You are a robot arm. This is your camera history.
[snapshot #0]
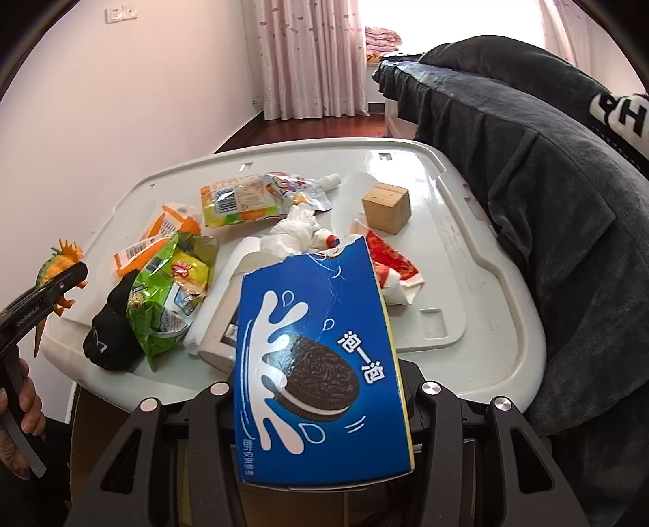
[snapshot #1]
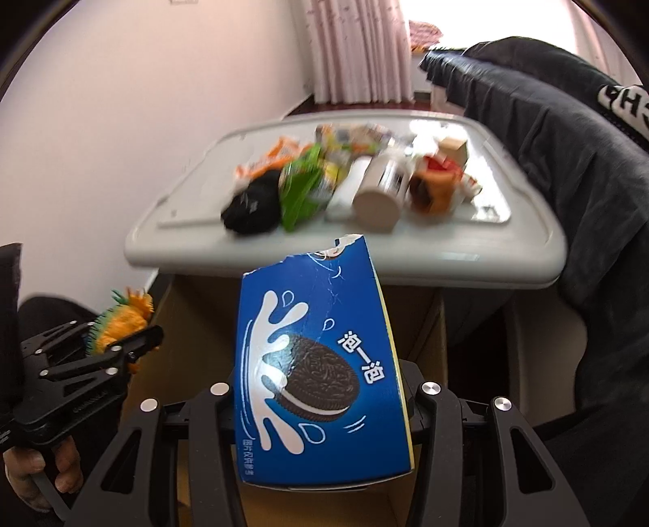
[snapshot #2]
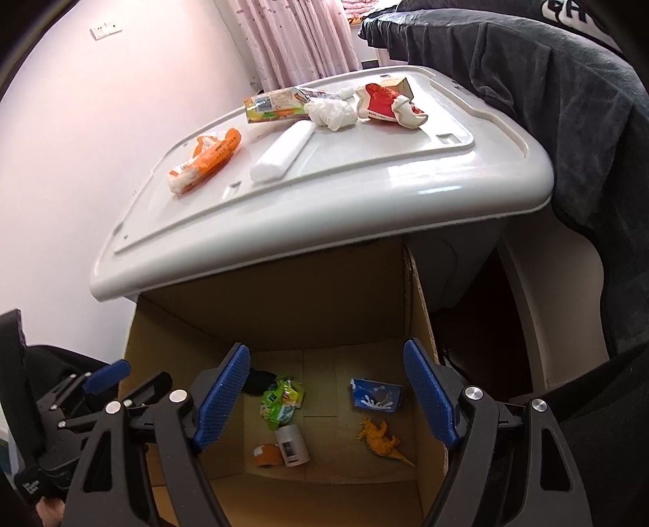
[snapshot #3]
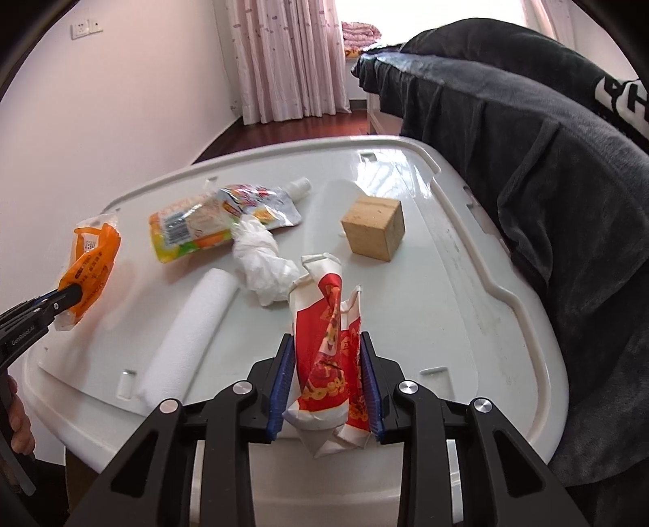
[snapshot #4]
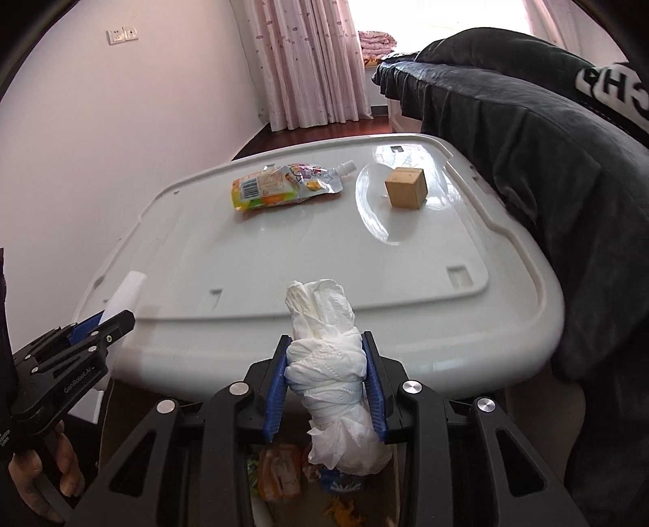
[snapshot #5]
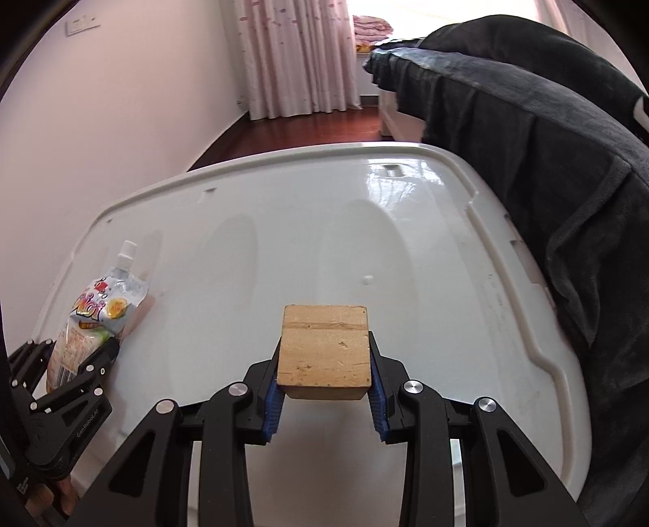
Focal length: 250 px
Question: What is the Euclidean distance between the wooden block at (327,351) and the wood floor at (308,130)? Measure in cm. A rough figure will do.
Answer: About 166 cm

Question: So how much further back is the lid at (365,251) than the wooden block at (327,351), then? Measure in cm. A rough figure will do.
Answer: About 10 cm

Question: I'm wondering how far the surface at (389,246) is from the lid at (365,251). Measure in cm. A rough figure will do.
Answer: About 2 cm

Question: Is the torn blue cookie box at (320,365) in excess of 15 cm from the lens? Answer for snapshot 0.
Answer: Nope

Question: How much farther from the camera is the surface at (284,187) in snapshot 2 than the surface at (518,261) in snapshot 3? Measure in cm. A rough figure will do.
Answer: 5 cm

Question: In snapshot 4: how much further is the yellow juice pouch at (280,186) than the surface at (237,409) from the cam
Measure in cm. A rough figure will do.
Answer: About 23 cm

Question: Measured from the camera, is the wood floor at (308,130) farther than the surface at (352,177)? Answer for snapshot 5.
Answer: Yep

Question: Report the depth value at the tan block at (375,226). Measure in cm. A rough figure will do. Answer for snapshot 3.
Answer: About 17 cm

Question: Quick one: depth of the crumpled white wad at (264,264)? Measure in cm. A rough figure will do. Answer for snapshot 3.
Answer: About 16 cm

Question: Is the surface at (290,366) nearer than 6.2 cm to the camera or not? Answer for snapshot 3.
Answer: Nope

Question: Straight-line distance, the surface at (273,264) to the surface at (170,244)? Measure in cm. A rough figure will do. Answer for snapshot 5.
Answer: About 13 cm

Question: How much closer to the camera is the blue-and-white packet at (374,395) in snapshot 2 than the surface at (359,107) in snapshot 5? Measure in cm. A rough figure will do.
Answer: 115 cm

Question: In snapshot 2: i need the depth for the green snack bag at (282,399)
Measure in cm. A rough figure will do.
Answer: About 42 cm

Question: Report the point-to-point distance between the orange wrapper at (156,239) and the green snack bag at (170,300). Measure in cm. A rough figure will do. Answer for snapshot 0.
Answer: About 13 cm

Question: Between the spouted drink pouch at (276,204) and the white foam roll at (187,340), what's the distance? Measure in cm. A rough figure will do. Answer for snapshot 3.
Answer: About 15 cm

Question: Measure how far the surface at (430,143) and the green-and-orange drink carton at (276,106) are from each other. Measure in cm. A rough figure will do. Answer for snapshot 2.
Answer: About 22 cm

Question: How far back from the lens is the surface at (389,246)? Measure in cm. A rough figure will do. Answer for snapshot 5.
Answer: About 19 cm

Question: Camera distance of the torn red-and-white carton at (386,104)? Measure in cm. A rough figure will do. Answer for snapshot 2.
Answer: About 20 cm

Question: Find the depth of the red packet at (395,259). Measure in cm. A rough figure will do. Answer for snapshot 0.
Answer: About 18 cm

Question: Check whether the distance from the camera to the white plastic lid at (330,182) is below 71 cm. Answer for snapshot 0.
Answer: Yep

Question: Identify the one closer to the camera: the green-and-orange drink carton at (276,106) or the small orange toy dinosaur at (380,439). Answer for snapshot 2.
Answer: The green-and-orange drink carton

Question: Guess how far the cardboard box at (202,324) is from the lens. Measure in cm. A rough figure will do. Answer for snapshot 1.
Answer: About 38 cm

